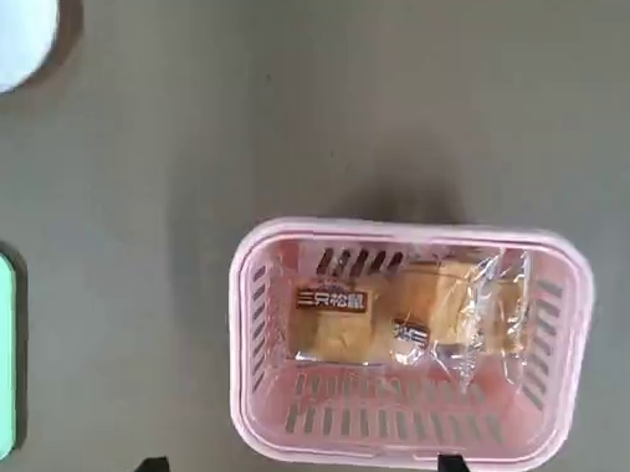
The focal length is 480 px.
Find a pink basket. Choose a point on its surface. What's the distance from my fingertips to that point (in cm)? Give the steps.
Where the fingertips would meet: pixel (308, 461), depth ≈ 15.6 cm
Pink basket: pixel (298, 411), depth ≈ 45.5 cm
Ahead = object depth − fingertip depth = 45.5 − 15.6 = 29.9 cm
Right of the fingertips ≈ -2.5 cm
Down from the fingertips ≈ 5.8 cm
Distance = √(ahead² + right² + down²) = √(29.9² + (-2.5)² + 5.8²) = 30.6 cm
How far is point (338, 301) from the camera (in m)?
0.426
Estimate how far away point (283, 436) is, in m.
0.413
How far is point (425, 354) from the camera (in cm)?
47.6
